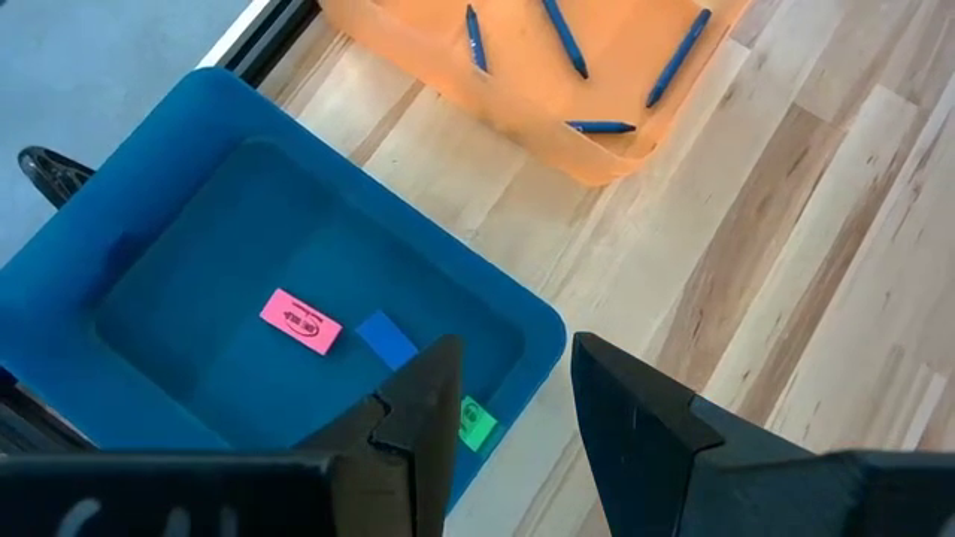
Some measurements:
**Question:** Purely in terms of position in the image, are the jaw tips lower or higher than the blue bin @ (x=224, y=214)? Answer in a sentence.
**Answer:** In the image, the jaw tips appear lower than the blue bin @ (x=224, y=214).

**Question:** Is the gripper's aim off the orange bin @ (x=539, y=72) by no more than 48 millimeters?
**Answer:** No

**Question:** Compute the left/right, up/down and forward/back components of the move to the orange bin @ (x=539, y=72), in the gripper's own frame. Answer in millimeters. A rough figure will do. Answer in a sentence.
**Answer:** Using the gripper's own axes, the move from the fingertips to the orange bin @ (x=539, y=72) is 30 millimeters to the right, 73 millimeters up and 274 millimeters forward.

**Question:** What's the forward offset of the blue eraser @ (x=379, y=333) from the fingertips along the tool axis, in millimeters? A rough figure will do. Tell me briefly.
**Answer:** 174 millimeters forward.

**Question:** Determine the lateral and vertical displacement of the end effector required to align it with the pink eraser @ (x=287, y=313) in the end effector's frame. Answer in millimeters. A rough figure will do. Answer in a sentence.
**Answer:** Shift 131 millimeters to the left and 71 millimeters down.

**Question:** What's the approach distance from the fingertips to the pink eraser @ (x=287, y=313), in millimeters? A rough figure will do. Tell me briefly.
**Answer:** Still 176 millimeters.

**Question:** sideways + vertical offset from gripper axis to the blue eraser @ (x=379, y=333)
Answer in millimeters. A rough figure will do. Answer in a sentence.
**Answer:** To center the blue eraser @ (x=379, y=333) on the tool axis, the gripper moves 74 millimeters to the left and 83 millimeters down.

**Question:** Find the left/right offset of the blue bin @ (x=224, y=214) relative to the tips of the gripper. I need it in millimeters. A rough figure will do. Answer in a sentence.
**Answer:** That's 180 millimeters to the left.

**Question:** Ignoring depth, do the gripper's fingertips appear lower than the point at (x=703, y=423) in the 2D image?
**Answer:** No.

